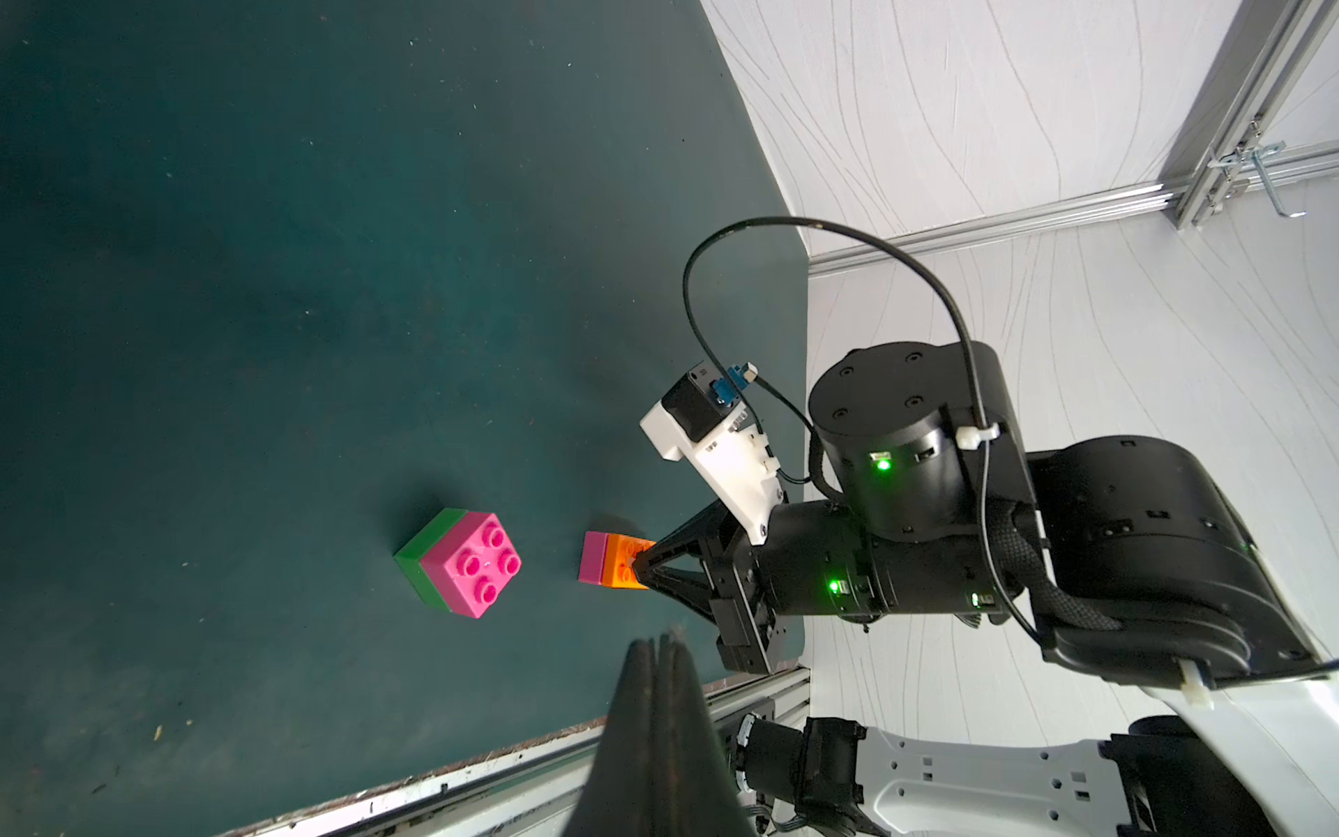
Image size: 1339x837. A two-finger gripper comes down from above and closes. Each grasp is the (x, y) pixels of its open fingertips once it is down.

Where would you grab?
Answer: [[379, 627], [506, 511]]

